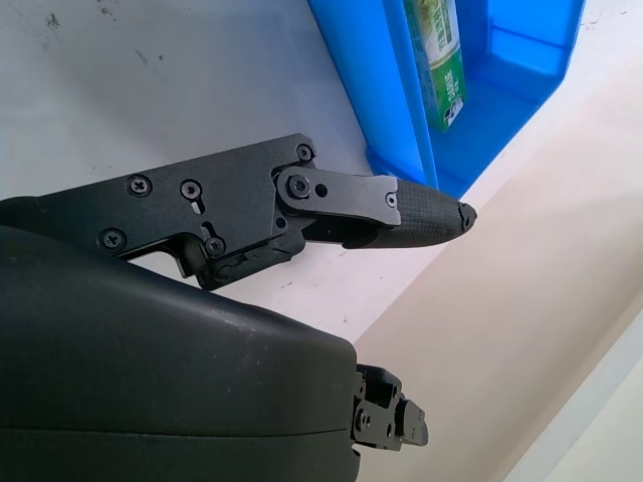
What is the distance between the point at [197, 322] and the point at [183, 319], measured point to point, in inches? 0.1 in
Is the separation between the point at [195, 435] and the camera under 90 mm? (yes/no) yes
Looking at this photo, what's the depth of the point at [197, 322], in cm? 6.2 cm
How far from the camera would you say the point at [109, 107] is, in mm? 169 mm
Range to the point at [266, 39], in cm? 19.5 cm
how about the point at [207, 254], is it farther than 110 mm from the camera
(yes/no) no
